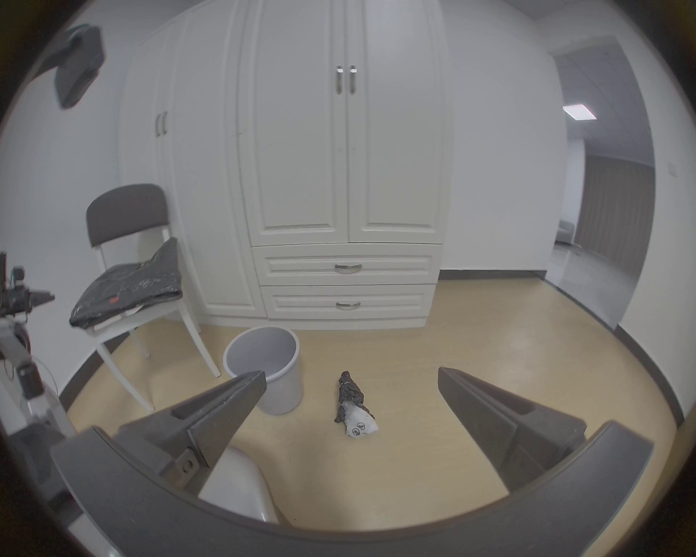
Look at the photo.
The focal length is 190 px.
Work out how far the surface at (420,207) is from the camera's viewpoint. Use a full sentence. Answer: The photo places the surface at (420,207) at a depth of 25.9 inches.
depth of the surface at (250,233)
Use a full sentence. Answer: In camera coordinates, the surface at (250,233) has a depth of 27.1 inches.
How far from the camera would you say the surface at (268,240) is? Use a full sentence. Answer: The estimated depth of the surface at (268,240) from the camera is 27.7 inches.
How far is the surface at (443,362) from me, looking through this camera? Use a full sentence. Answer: The surface at (443,362) sits 28.2 inches from the camera.
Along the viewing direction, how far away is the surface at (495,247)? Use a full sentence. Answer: Measured from the camera, the surface at (495,247) is 50.6 inches away.
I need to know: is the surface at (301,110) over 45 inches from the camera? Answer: No
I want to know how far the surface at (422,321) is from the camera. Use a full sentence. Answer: In this image, the depth of the surface at (422,321) is roughly 35.7 inches.
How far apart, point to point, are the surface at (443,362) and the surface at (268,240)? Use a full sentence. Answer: The actual distance between the surface at (443,362) and the surface at (268,240) is close to 35.0 inches.
